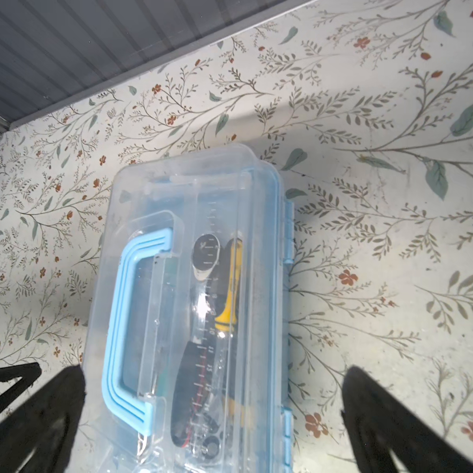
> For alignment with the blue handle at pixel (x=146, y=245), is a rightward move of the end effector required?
Nope.
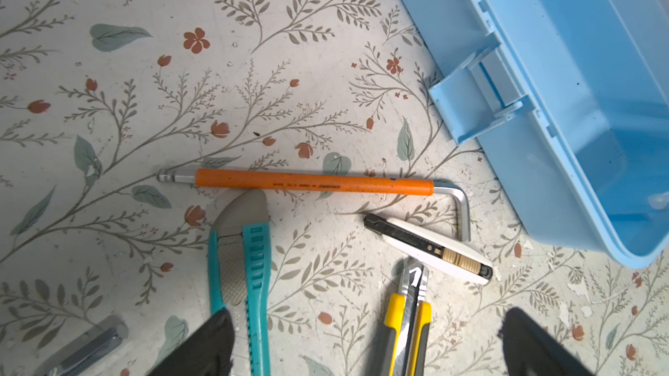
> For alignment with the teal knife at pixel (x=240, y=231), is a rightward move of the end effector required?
Nope.
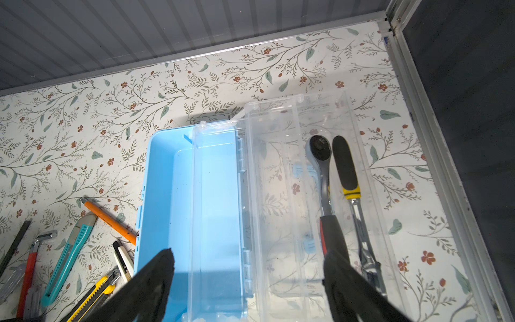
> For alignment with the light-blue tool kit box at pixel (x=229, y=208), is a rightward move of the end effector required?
Nope.
